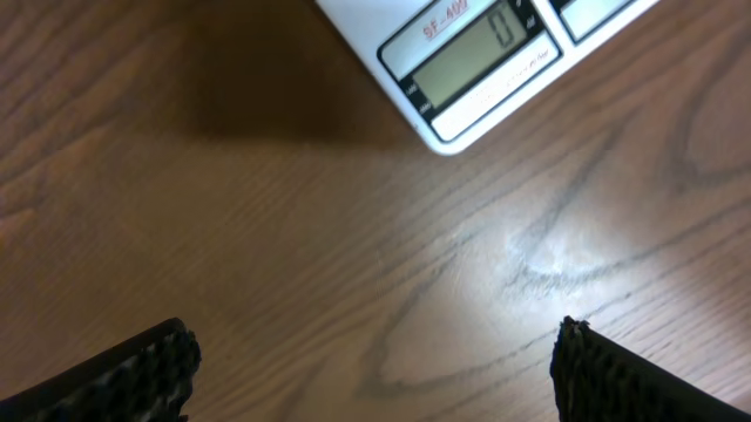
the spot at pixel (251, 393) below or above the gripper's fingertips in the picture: below
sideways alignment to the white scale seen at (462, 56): 1.5 inches to the right
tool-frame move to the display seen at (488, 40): 2.0 inches to the right, then 2.6 inches up, then 4.6 inches forward
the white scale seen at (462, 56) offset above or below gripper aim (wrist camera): 2.3 inches up
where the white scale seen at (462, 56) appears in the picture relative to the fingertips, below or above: above
